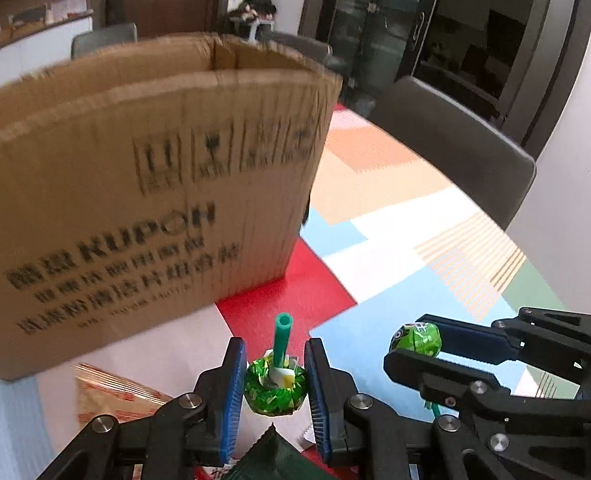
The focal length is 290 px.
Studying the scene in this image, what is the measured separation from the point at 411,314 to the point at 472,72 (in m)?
3.496

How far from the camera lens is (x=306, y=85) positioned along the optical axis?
11.0cm

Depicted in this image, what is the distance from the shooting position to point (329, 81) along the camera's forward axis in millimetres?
116

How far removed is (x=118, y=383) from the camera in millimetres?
118

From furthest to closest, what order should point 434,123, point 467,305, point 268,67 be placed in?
point 434,123
point 467,305
point 268,67

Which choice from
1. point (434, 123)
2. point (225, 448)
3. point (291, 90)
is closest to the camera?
point (225, 448)

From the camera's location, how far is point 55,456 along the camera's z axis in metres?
0.091

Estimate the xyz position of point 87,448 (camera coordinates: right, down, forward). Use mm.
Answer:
(-52, 51, 45)

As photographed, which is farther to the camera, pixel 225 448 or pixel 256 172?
pixel 256 172

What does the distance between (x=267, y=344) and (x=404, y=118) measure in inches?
22.52

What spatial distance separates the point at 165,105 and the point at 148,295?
0.105 metres

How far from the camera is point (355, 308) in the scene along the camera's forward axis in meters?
0.219

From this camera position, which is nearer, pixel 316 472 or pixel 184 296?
pixel 316 472

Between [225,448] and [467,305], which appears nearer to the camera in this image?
[225,448]

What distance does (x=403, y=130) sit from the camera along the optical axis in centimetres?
57.3

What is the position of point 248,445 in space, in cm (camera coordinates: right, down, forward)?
(-2.5, 11.6, 13.5)

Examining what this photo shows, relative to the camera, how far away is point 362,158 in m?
0.403

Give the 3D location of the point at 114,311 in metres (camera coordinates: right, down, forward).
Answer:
(-0.100, 0.037, 0.136)

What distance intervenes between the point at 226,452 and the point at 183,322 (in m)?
0.135

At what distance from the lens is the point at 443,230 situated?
0.325 m

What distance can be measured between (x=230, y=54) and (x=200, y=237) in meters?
0.151

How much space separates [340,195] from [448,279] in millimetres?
148

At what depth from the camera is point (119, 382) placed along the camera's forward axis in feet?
0.391
